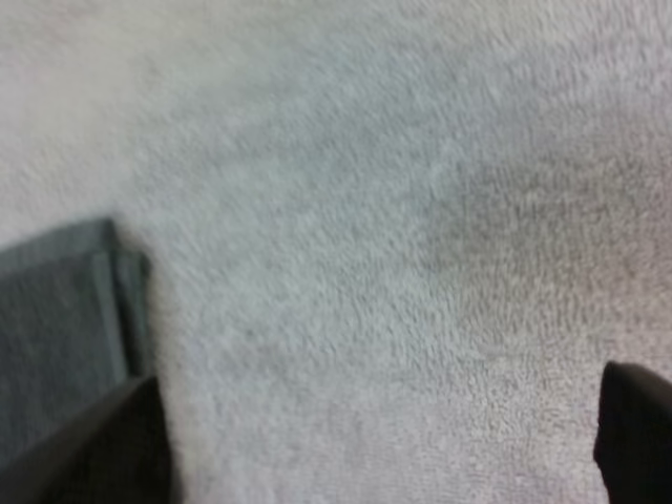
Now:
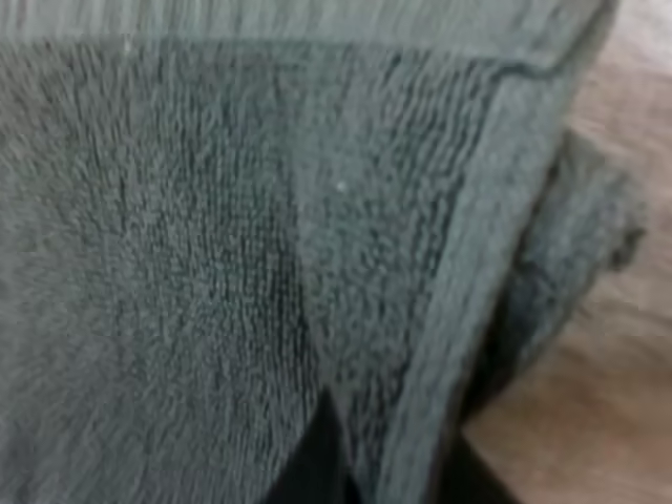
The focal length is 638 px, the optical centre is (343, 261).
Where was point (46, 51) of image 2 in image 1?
out of view
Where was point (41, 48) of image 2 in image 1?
out of view
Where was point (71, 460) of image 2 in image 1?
out of view
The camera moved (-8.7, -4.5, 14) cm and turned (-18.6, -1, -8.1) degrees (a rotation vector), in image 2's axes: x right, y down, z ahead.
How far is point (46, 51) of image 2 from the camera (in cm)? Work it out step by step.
Same point in image 1: out of view, so can't triangulate
Depth by eye ≈ 17.6 cm
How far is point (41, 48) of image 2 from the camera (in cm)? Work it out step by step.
Same point in image 1: out of view, so can't triangulate
Depth by eye ≈ 17.6 cm
